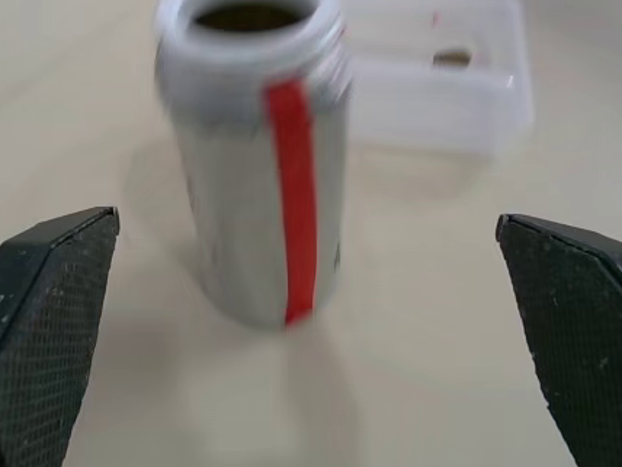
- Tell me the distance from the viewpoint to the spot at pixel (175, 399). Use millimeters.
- Approximately 178 mm
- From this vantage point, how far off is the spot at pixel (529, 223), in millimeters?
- Approximately 94 mm
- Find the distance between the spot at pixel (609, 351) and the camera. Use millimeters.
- Approximately 74 mm
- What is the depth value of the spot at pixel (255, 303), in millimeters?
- Approximately 188 mm
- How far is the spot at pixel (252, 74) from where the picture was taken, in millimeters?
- Approximately 125 mm
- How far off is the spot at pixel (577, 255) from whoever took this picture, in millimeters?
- Approximately 81 mm
